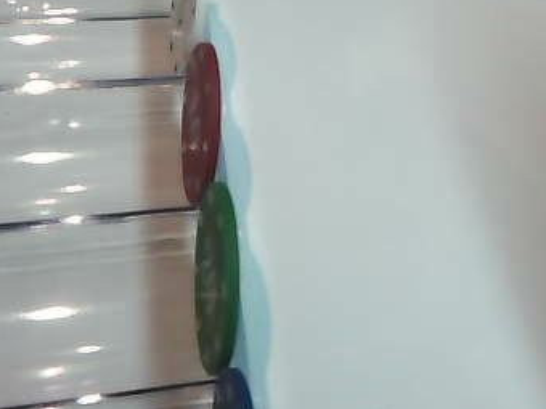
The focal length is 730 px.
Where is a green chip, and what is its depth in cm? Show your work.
Position in the image: (217, 260)
Edge pixels: (216, 182), (216, 372)
Size in the image = 372 − 182 = 190 px
True size ≈ 3.7 cm
Distance = focal length × true size / size in the image = 730 × 3.7 / 190 = 14.2 cm
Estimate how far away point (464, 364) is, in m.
0.165
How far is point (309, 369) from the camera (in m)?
0.160
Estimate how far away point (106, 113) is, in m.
0.196
